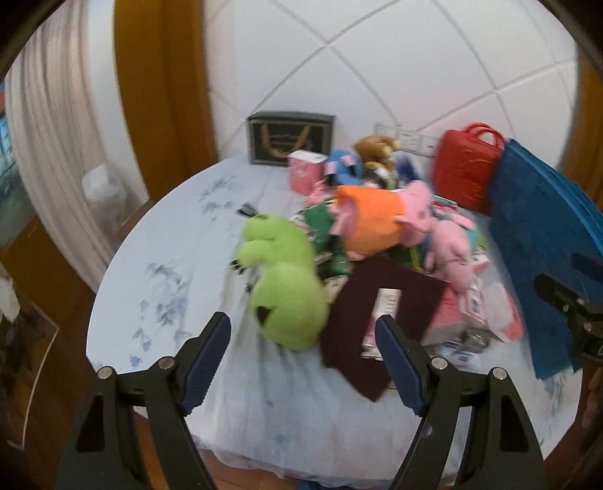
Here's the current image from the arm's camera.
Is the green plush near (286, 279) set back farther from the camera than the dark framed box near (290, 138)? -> No
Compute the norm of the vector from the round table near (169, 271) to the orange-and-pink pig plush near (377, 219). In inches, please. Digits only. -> 16.4
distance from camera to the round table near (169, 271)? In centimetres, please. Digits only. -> 44.0
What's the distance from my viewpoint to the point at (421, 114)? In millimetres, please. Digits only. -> 590
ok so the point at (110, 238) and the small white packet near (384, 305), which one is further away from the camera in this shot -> point at (110, 238)
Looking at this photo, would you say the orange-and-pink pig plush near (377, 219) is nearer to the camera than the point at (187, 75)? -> Yes
